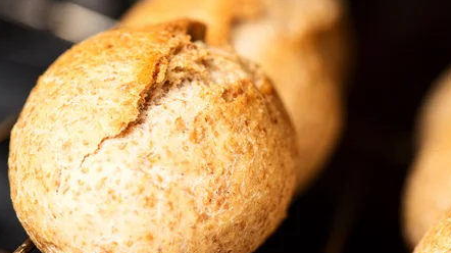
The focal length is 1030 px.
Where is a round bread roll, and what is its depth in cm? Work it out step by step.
Position in the image: (152, 159)
Opposite edges: (11, 182), (293, 137)
Size in pixels = sqrt((293 - 11)^2 + (182 - 137)^2) = 286 px
Physical size: about 8.5 cm
Distance = focal length * physical size / size in pixels = 1030 * 8.5 / 286 = 30.6 cm
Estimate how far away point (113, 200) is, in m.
0.29
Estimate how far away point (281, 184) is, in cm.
32.8
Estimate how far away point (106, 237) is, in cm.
29.5
